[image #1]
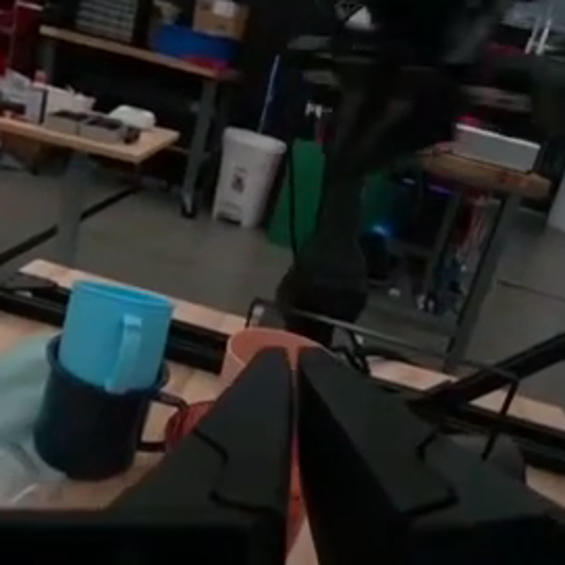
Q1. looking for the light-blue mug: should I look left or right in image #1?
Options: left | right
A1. left

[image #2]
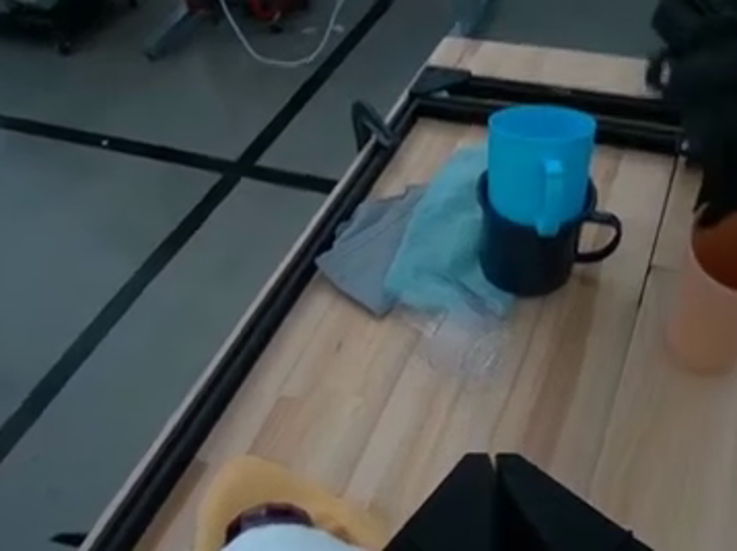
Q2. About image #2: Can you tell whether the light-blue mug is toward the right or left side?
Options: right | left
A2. right

